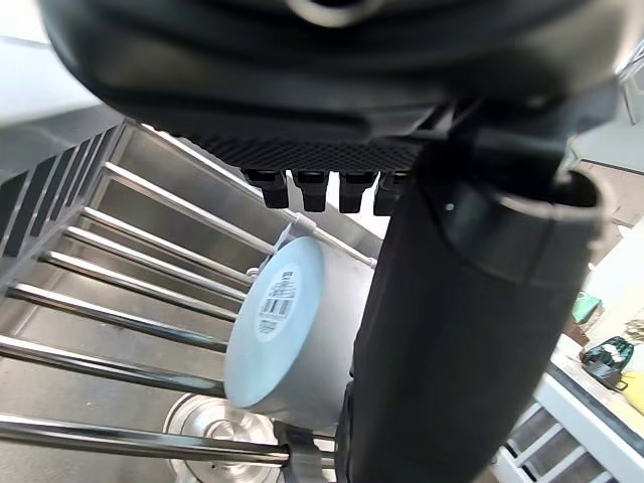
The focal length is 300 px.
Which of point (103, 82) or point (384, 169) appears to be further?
point (384, 169)

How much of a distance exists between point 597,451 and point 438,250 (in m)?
0.268

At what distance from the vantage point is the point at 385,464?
65 millimetres

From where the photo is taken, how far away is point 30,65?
0.116 m

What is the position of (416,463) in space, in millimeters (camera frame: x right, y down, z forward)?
(16, 42, 61)

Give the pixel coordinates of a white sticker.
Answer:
[279, 298]

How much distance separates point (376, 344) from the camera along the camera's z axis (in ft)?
0.202

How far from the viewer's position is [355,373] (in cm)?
7.0

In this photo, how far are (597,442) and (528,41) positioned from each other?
0.930 ft

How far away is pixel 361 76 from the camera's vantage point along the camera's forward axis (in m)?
0.041

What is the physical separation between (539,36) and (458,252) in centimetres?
2.9

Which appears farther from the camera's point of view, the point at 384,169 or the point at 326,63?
the point at 384,169

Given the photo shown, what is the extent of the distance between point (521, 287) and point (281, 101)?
45 millimetres

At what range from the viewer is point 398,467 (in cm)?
6.3

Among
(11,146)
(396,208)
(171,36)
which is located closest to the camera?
(171,36)

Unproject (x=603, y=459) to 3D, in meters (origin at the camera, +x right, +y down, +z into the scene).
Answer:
(0.183, 0.139, 0.203)

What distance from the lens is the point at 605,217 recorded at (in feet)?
0.138

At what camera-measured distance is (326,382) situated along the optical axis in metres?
0.115
